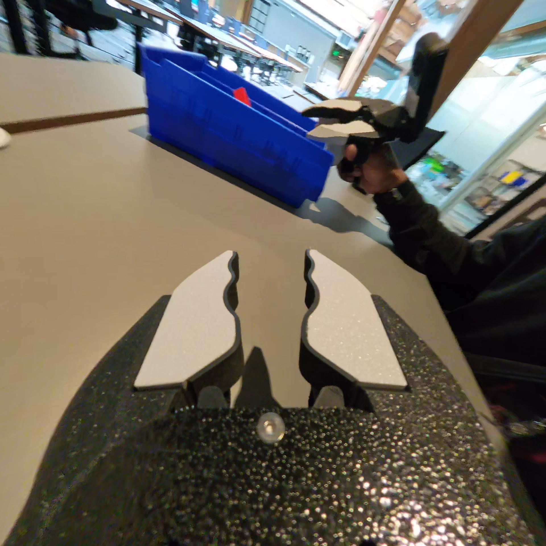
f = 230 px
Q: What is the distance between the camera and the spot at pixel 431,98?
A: 30.3 cm
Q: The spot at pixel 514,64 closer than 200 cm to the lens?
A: No
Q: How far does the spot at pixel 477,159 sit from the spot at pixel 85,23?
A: 400.1 cm
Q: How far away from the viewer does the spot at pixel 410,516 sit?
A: 3.9 cm
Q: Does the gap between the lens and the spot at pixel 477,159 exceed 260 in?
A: No
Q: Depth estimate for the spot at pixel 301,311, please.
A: 23.8 cm
